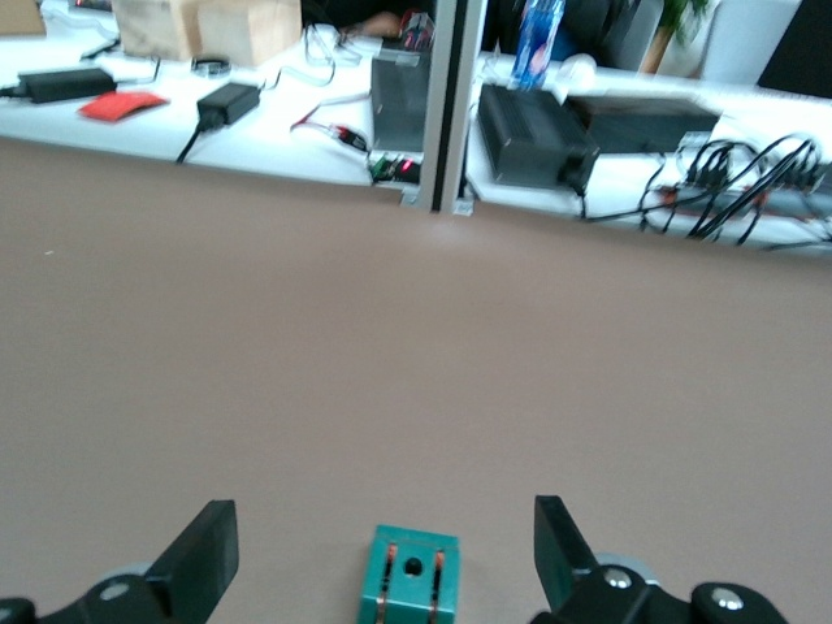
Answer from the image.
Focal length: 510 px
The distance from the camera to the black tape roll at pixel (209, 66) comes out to 81.9 cm.
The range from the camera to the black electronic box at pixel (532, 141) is 59.0 cm.
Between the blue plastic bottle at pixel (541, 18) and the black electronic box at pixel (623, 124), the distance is 28.9 cm.
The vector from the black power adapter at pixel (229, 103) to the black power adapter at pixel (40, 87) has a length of 24.6 cm.
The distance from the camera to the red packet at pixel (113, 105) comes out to 66.6 cm.
